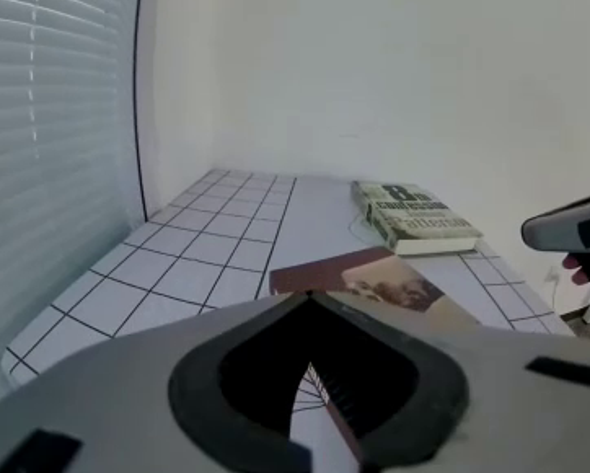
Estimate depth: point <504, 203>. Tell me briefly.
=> Point <504, 203> appears at a camera distance of 24.9 in.
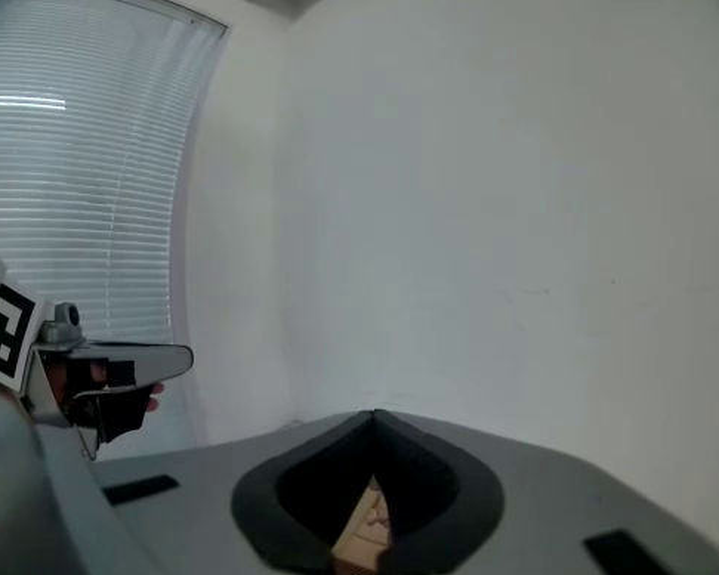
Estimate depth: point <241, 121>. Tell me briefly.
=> Point <241, 121> appears at a camera distance of 24.6 in.
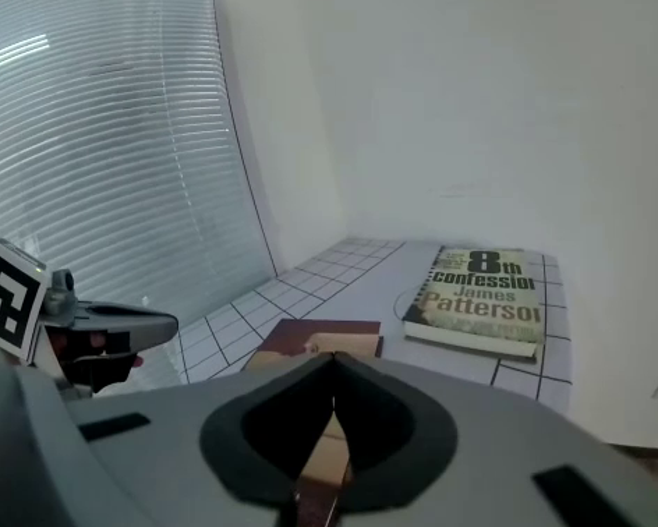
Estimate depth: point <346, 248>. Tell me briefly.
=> Point <346, 248> appears at a camera distance of 25.2 in.
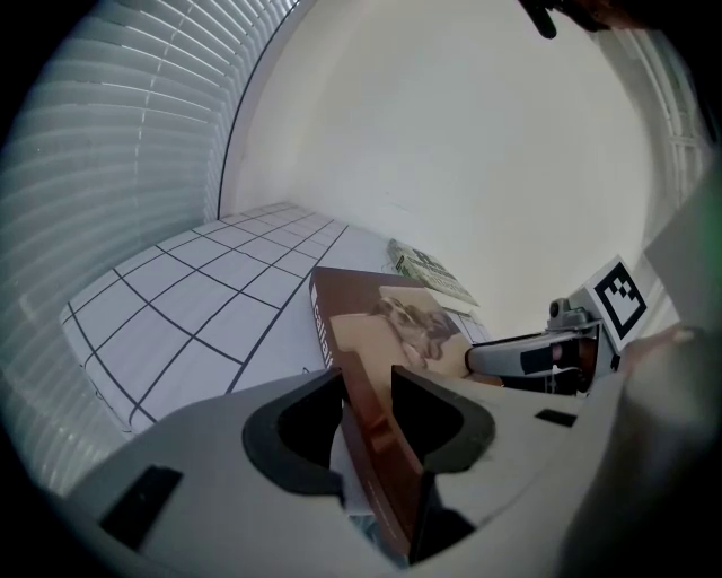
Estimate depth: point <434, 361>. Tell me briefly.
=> Point <434, 361> appears at a camera distance of 5.1 in.
